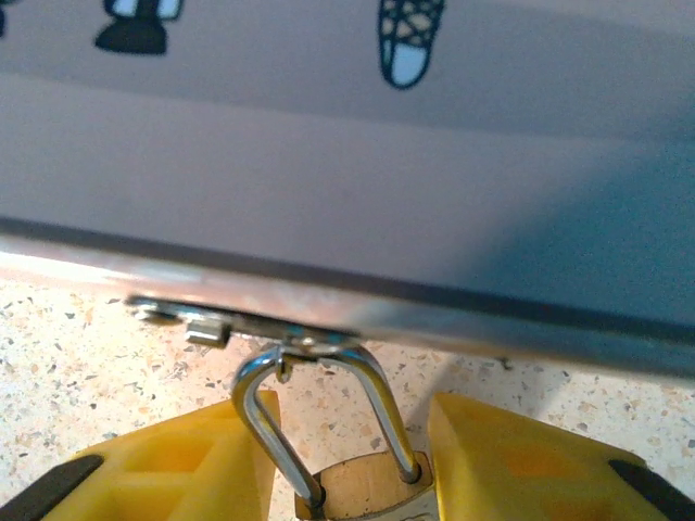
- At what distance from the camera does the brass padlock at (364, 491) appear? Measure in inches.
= 3.3
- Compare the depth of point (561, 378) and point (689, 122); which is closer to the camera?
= point (689, 122)
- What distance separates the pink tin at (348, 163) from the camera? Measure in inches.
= 1.3
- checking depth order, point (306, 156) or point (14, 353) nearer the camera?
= point (306, 156)
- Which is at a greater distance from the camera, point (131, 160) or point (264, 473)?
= point (264, 473)
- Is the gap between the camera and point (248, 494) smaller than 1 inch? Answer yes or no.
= no
